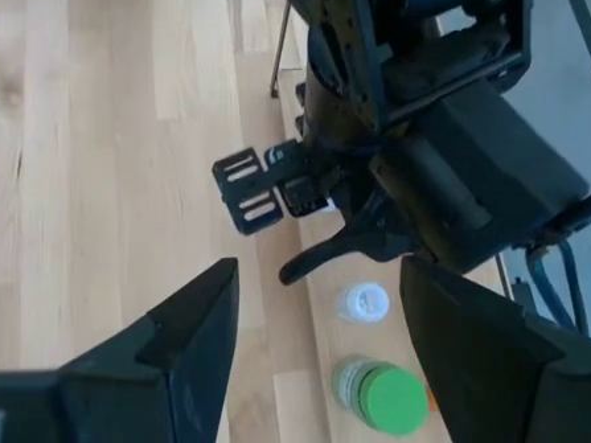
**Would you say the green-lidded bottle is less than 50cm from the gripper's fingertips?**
yes

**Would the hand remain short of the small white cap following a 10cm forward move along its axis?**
yes

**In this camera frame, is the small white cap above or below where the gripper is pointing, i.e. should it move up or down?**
To point right at the small white cap, the image-frame shift for the gripper is down.

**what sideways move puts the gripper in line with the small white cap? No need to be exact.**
The horizontal offset in the image from the tool tip to the small white cap is 6cm to the right.

